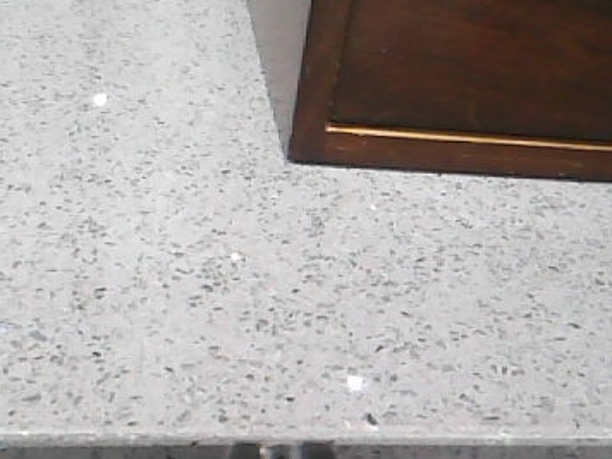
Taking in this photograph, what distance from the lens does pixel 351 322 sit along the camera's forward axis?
0.723ft

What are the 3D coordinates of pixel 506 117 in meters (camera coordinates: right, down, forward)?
(0.067, -0.037, 0.289)

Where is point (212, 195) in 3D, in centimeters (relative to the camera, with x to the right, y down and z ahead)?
(-2.9, -1.1, 26.3)

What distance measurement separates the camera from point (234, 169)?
279mm

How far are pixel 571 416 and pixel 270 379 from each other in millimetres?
72

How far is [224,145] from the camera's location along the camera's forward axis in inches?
11.46

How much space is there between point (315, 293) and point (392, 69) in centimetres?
8.6

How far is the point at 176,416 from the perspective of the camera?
0.184m

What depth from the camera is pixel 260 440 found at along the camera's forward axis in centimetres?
18.3

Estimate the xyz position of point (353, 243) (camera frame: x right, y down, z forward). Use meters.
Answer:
(0.014, 0.004, 0.251)

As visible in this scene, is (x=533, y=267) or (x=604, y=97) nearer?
(x=533, y=267)

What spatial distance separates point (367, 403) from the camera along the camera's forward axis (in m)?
0.196

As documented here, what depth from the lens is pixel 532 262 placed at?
0.838 ft

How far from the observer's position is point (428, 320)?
0.739 feet

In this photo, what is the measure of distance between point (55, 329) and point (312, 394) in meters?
0.064

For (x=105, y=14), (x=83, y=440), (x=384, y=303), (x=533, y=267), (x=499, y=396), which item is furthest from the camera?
(x=105, y=14)

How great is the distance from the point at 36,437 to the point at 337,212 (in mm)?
122

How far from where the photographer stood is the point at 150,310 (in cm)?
21.3

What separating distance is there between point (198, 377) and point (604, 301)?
0.396 feet

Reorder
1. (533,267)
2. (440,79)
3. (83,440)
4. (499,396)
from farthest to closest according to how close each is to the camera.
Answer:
(440,79) > (533,267) > (499,396) > (83,440)

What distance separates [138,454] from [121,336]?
35mm

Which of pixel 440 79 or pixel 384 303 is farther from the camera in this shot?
pixel 440 79

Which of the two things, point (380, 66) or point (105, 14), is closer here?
point (380, 66)
